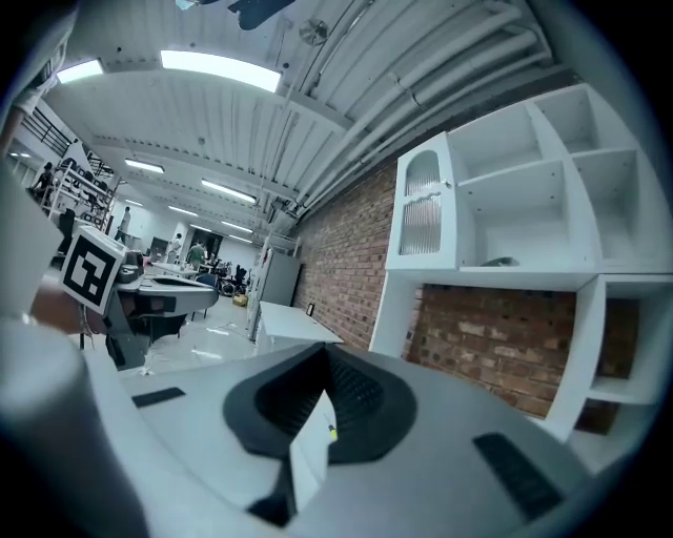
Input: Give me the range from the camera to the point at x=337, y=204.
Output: Close to 7.2 feet.
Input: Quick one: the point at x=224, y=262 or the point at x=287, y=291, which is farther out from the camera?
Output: The point at x=224, y=262, it's more distant.
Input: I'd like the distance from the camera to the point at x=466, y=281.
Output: Maybe 1.6 feet.
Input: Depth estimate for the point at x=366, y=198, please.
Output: Close to 5.1 feet.
